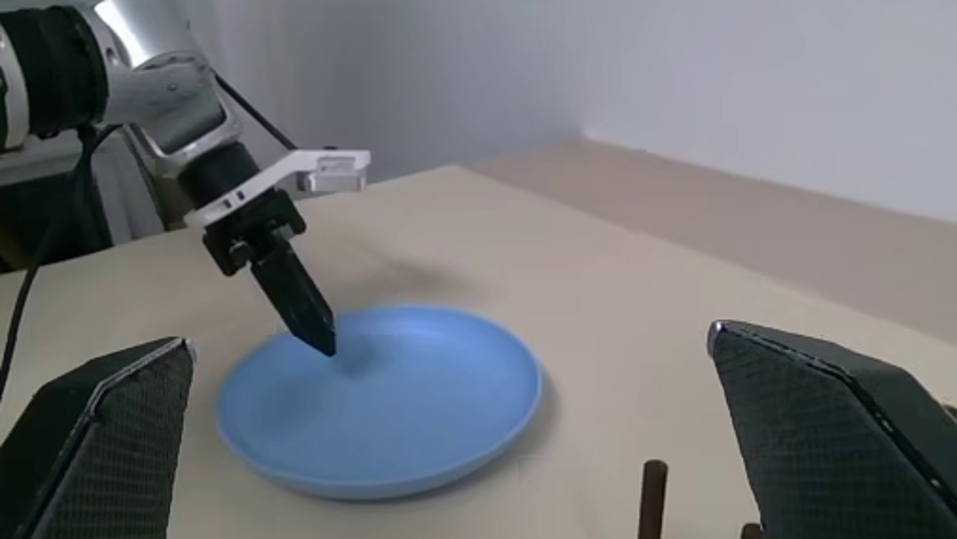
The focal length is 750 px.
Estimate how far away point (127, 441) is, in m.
0.077
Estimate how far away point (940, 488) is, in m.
0.062
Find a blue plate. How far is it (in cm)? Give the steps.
Pixel: (428, 390)
Endpoints: (223, 435), (540, 372)
Span in pixels = √((540 - 223)² + (435 - 372)²) = 323 px
Actual span ≈ 18.6 cm
Distance from the camera = focal length · actual span / span in pixels = 750 · 18.6 / 323 = 43.2 cm
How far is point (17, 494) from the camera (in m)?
0.062
